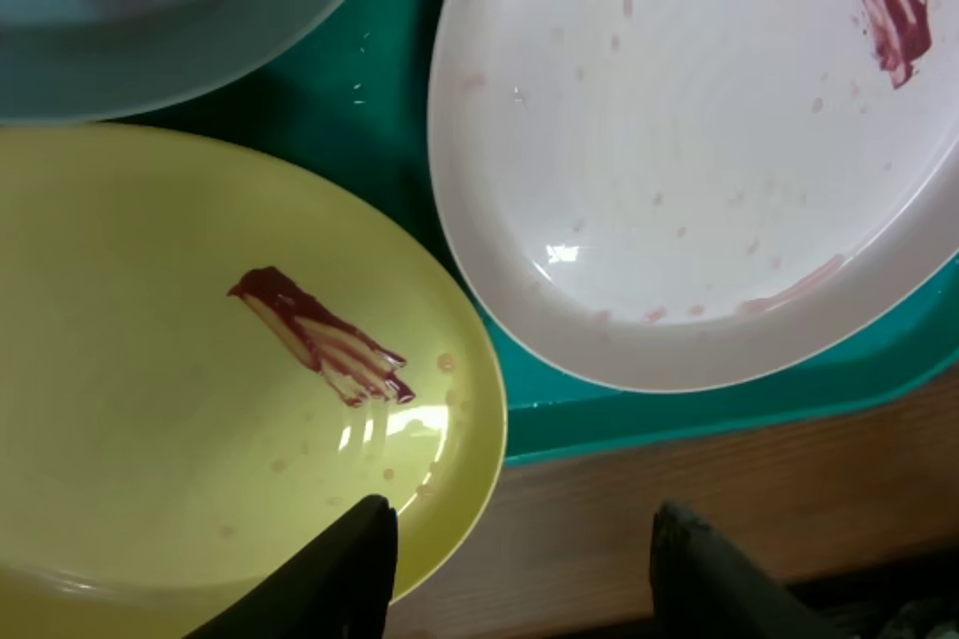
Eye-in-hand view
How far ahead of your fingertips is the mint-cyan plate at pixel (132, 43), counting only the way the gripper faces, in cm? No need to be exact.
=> 6 centimetres forward.
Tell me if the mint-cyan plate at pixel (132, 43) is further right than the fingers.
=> no
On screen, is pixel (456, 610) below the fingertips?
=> Yes.
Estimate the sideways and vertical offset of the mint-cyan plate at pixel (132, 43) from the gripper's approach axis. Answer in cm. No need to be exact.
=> 8 centimetres left, then 7 centimetres up.
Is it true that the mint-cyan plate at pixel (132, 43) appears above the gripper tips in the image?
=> Yes.
